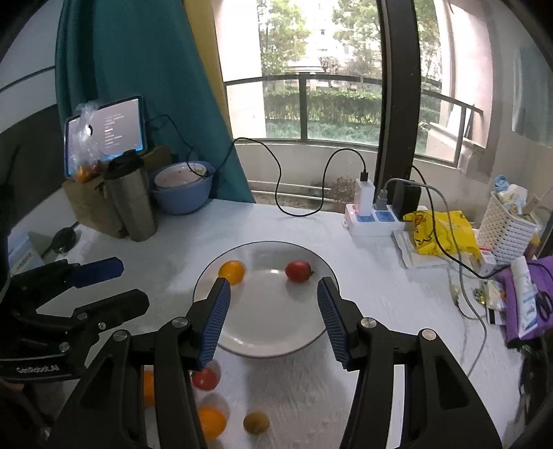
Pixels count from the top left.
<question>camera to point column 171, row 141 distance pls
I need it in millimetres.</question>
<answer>506 mm.</answer>
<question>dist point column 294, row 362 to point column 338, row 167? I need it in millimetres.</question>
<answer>1733 mm.</answer>
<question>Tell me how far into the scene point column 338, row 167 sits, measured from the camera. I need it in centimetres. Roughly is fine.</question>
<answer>171 cm.</answer>
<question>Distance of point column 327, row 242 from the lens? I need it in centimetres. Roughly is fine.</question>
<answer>35 cm.</answer>
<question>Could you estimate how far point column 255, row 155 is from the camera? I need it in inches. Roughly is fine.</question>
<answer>76 in.</answer>
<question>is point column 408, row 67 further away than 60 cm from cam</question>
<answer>No.</answer>
